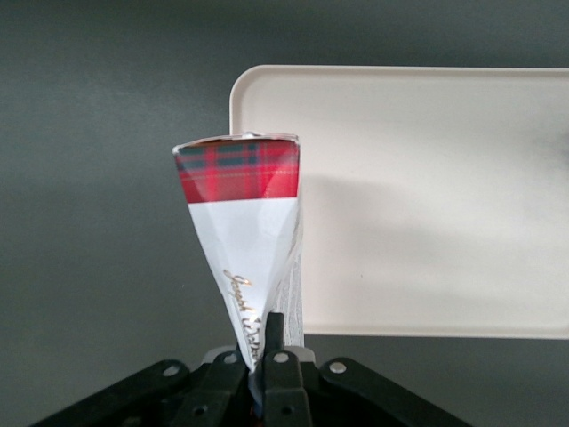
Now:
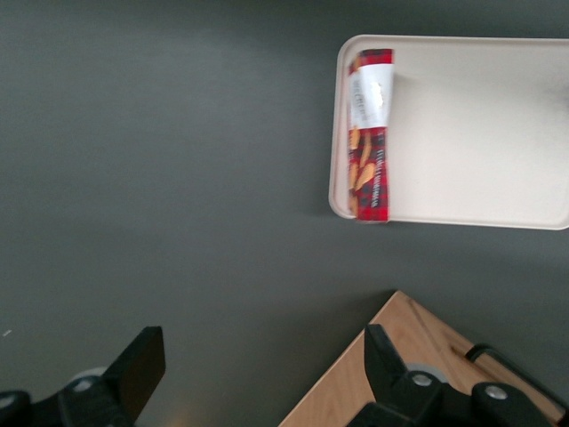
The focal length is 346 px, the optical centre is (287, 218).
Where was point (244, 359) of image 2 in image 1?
out of view
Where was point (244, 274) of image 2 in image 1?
hidden
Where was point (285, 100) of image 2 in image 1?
[157, 162]
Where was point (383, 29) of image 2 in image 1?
[293, 57]
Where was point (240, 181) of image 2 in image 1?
[101, 282]
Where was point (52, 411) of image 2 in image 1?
on the gripper
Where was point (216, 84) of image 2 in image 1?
[53, 141]
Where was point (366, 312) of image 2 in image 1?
out of view
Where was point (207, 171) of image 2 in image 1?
[51, 268]
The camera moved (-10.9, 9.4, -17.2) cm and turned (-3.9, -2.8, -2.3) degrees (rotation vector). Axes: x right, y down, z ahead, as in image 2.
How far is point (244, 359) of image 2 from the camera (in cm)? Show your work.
In image 1: out of view, so can't triangulate
Depth ≈ 62.1 cm
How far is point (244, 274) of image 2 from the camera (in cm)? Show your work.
In image 1: hidden, so can't triangulate
Depth ≈ 58.6 cm
